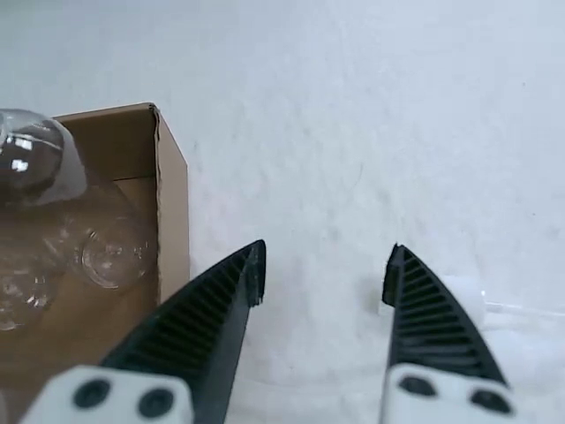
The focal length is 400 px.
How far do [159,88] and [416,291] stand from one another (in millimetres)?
223

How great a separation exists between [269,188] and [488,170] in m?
0.12

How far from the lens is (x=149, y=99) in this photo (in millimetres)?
262

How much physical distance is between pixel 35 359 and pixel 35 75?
0.648 ft

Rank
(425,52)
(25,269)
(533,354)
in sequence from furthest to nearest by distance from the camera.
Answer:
1. (425,52)
2. (25,269)
3. (533,354)

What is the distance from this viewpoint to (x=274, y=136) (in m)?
0.24

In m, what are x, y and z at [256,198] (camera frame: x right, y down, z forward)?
(-0.021, -0.008, 0.222)

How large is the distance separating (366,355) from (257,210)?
0.09 meters

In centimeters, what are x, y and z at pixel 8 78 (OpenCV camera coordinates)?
(-20.2, -9.5, 28.2)

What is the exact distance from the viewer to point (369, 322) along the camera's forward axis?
187mm

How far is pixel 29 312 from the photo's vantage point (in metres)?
0.20

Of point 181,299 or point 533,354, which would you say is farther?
point 533,354

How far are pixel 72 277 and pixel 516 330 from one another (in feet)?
0.71

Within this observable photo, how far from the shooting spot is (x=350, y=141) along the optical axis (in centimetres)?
23.5

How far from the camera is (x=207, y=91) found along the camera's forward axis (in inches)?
10.32

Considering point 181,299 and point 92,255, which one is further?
point 92,255

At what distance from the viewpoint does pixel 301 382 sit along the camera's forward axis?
176 millimetres

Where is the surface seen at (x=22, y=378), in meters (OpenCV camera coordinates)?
(-0.129, 0.079, 0.188)

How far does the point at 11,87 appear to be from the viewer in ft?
0.91

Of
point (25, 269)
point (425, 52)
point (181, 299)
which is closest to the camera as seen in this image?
point (181, 299)

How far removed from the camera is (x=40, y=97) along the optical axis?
270 mm

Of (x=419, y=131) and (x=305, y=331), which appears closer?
(x=305, y=331)

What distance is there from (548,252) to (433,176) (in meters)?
0.07
